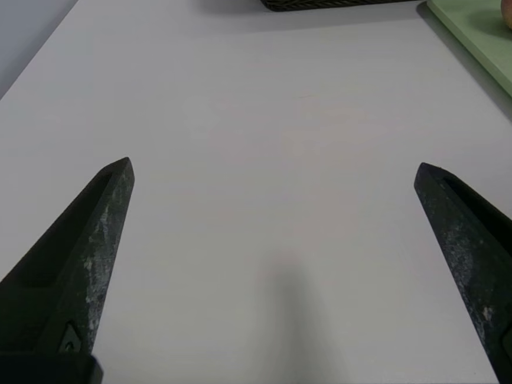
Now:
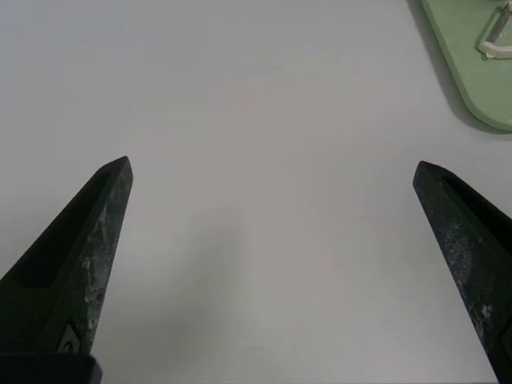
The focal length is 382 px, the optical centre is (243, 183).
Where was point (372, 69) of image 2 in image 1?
[420, 97]
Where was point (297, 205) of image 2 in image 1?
[343, 217]
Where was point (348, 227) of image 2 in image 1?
[411, 242]
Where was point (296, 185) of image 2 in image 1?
[341, 197]
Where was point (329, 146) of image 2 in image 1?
[379, 161]
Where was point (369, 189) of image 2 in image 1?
hidden
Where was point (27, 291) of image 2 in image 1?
on the gripper
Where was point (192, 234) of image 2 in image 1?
[212, 243]
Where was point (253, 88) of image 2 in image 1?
[291, 111]
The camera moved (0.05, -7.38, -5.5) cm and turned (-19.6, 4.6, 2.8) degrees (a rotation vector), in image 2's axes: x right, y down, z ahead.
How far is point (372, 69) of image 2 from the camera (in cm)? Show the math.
Match in image 1: (420, 97)
Lens distortion: small
Without the rotation = (420, 97) rotated by (19.6, -4.6, -2.8) degrees = (399, -62)
Shift in y = -62 − 69 = -131 px
Pixels from centre = -62 − 183 = -245 px
Depth = (focal length × move down − pixels from centre × move ahead) / shift = (382 × (-7.38) − (-245) × (-5.5)) / (-131) = (-2819.16 − 1347.5) / (-131) = -4166.66 / (-131) = 31.8 cm
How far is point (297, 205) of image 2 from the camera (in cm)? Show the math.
Match in image 1: (343, 217)
Lens distortion: small
Without the rotation = (343, 217) rotated by (19.6, -4.6, -2.8) degrees = (311, 80)
Shift in y = 80 − 205 = -125 px
Pixels from centre = 80 − 183 = -103 px
Depth = (focal length × move down − pixels from centre × move ahead) / shift = (382 × (-7.38) − (-103) × (-5.5)) / (-125) = (-2819.16 − 566.5) / (-125) = -3385.66 / (-125) = 27.1 cm
